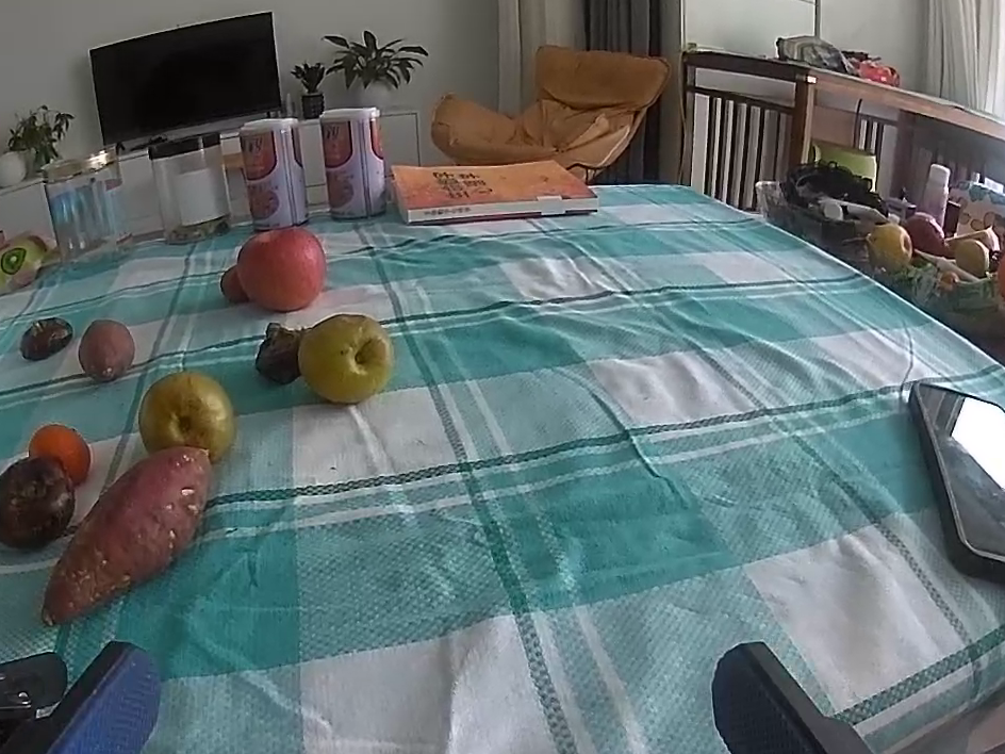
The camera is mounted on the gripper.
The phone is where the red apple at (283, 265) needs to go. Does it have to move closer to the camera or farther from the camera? closer
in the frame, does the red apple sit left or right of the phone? left
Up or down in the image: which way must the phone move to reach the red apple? up
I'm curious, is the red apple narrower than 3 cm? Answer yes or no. no
